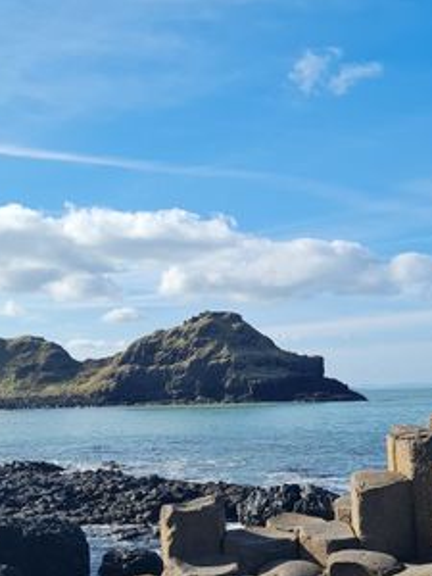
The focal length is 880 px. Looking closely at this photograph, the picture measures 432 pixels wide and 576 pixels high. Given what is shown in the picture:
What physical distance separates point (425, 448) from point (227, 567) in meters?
2.39

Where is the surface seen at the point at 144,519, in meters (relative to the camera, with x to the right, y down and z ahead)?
(-2.49, 8.18, 30.83)

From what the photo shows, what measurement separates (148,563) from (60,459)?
126 ft

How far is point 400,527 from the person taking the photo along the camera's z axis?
8787 mm

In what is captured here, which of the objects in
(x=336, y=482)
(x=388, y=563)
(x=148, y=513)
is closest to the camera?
(x=388, y=563)

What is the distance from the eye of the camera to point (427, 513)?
8756 mm

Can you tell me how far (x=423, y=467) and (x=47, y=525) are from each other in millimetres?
16298

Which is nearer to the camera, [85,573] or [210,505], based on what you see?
[210,505]

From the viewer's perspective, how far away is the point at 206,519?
9513 millimetres

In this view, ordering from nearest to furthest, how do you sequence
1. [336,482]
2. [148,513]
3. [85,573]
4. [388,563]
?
[388,563] < [85,573] < [148,513] < [336,482]

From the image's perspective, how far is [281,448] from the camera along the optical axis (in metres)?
60.7

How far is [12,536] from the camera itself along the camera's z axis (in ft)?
70.1

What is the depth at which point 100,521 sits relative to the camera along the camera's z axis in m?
31.0

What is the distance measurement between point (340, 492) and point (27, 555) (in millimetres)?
17333

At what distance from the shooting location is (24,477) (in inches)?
1650

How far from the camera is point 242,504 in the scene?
30694mm

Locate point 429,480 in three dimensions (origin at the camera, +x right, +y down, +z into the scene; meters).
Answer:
(2.19, 1.99, 8.78)

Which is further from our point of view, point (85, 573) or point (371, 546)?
point (85, 573)

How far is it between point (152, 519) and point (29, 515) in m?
4.21

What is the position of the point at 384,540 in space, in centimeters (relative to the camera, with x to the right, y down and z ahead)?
(173, 261, 878)

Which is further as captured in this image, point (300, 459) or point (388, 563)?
point (300, 459)

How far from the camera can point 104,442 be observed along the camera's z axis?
72201mm

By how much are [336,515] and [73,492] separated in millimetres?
27894
